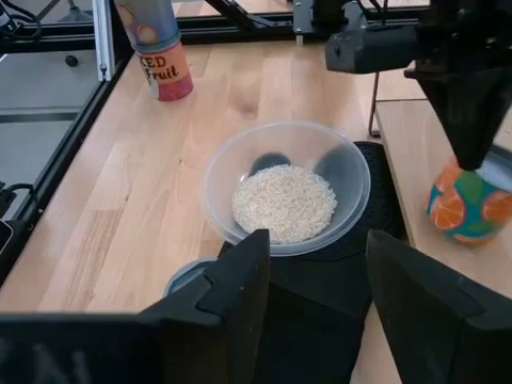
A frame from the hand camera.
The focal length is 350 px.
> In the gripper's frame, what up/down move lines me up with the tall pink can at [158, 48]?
up by 7.3 centimetres
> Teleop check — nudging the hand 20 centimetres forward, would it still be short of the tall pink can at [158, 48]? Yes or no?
yes
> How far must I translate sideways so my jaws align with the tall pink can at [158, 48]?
left by 18.2 centimetres
